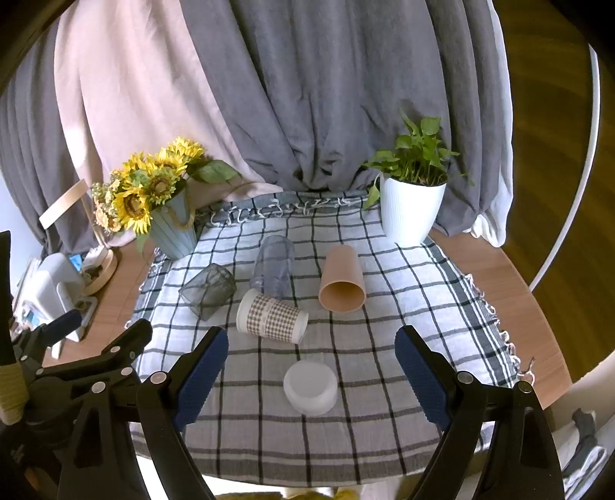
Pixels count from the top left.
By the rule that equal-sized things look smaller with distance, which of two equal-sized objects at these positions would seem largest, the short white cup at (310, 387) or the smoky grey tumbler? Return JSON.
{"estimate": "the short white cup"}

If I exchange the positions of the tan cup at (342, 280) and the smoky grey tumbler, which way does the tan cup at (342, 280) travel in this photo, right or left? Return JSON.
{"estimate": "left"}

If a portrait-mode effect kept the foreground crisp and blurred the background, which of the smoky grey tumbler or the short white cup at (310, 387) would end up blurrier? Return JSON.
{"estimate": "the smoky grey tumbler"}

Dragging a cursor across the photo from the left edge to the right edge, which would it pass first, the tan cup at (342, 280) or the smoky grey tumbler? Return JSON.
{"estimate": "the smoky grey tumbler"}

